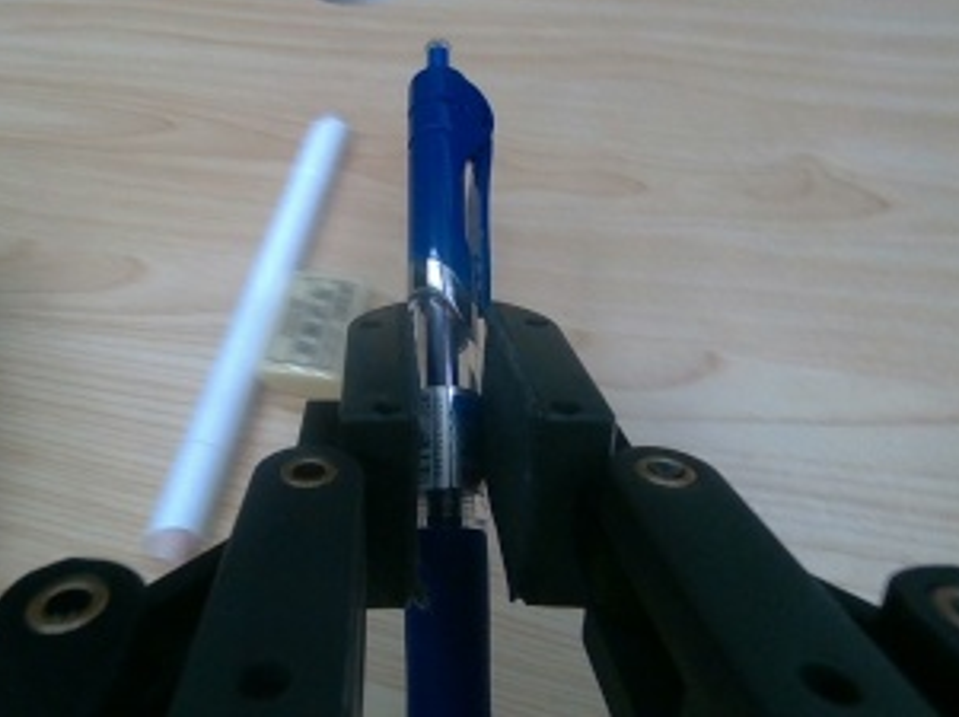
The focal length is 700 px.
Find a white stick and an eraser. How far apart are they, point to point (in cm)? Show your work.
White stick: at (183, 508), depth ≈ 16.0 cm
Eraser: at (329, 297), depth ≈ 18.5 cm
Difference across the image ≈ 5.9 cm
Depth difference = 18.5 − 16.0 = 2.5 cm
Distance = √(difference across the image² + depth difference²) = √(5.9² + 2.5²) = 6.4 cm
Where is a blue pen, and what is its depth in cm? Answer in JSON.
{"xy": [447, 103], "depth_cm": 14.1}
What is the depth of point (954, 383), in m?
0.168
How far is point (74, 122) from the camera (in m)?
0.256
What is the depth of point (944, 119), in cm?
21.3
